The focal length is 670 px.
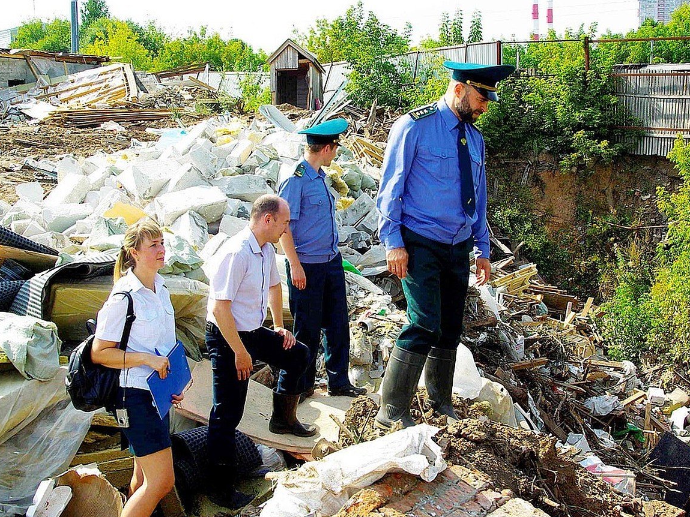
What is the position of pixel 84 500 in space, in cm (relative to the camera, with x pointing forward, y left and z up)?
(330, 129, -120)

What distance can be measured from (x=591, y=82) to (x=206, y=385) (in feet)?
43.6

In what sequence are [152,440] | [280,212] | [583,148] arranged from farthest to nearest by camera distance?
[583,148]
[280,212]
[152,440]

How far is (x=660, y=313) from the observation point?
1296cm

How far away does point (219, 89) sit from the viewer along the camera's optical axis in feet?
83.5

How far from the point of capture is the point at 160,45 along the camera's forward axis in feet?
152

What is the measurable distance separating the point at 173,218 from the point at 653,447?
16.5ft

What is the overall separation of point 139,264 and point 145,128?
46.8 ft

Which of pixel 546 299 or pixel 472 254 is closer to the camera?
pixel 472 254

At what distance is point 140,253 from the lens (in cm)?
283

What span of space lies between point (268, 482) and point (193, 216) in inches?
141

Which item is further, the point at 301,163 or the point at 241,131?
the point at 241,131

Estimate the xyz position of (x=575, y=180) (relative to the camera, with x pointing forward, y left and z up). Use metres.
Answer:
(16.00, -5.53, 1.87)

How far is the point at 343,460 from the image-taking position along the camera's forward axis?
2.52 meters

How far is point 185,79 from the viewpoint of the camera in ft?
82.6

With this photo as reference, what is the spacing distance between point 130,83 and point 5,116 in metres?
3.75

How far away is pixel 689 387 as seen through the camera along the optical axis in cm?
1182

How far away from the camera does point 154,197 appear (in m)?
7.79

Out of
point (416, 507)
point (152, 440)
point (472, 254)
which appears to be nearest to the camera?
point (416, 507)

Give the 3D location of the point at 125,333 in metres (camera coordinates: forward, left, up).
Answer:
(2.76, 0.91, -0.31)

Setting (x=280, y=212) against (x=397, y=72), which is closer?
(x=280, y=212)

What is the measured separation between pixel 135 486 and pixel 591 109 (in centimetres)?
1433

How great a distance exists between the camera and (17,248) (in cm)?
484
